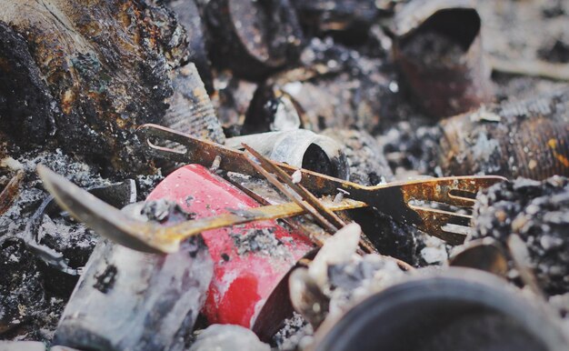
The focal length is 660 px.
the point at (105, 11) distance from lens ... 35 cm
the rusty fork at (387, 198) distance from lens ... 34 cm
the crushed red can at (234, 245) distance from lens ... 30 cm
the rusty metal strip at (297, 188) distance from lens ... 32 cm
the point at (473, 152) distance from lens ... 45 cm
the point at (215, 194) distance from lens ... 31 cm
